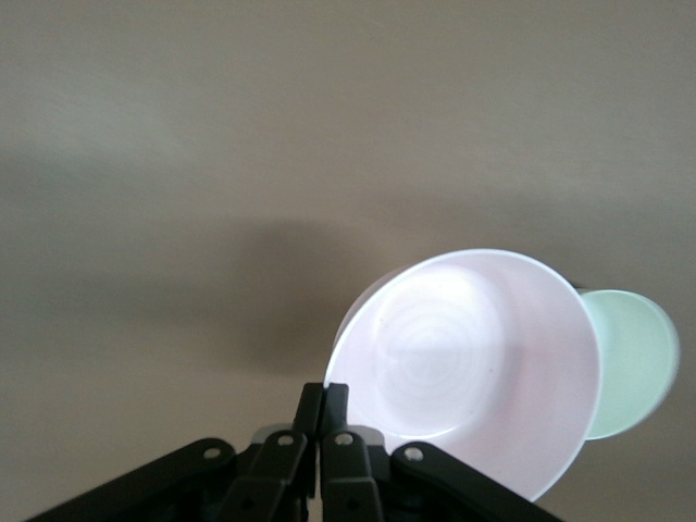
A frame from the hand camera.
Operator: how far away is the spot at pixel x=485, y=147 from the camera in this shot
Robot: ~0.304 meters
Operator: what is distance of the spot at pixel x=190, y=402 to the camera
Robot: ~0.325 meters
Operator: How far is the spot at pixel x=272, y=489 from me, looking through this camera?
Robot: ~0.090 meters
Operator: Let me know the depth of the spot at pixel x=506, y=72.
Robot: ~0.294 meters
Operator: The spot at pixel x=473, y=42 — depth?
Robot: ~0.289 meters
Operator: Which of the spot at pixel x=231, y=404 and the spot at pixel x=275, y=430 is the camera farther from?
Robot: The spot at pixel x=231, y=404
